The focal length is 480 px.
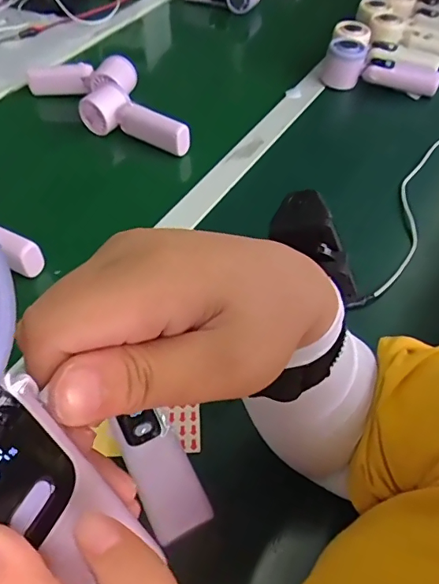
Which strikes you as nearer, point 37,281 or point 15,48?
point 37,281

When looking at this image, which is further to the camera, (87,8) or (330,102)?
(87,8)

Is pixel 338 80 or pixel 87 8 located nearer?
pixel 338 80

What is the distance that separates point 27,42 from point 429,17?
0.707m

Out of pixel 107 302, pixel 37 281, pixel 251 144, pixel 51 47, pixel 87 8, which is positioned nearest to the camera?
pixel 107 302

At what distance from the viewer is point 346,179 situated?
29.87 inches

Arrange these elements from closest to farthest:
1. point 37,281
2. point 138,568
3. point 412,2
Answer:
point 138,568, point 37,281, point 412,2

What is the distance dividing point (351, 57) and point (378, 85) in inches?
2.24

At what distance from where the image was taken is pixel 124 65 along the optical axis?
0.722 meters

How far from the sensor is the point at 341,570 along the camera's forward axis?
25.8 cm

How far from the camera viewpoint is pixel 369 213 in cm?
80.8

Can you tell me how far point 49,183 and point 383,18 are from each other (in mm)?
578

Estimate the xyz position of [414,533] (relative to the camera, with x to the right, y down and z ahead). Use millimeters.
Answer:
(93, 116, 234)

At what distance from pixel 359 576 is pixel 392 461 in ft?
0.205

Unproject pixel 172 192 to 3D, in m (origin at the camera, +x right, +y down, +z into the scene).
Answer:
(-0.067, -0.140, 0.680)

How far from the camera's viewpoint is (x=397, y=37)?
0.758 metres

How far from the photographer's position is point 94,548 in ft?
0.365

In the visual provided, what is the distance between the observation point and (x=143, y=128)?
647 millimetres

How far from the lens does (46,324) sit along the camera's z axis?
0.131 metres

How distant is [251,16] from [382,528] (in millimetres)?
1008

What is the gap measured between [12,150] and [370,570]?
2.272 feet

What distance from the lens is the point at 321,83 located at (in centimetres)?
74.4

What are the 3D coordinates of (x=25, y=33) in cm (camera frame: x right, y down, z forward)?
(-36.5, -48.7, 89.9)
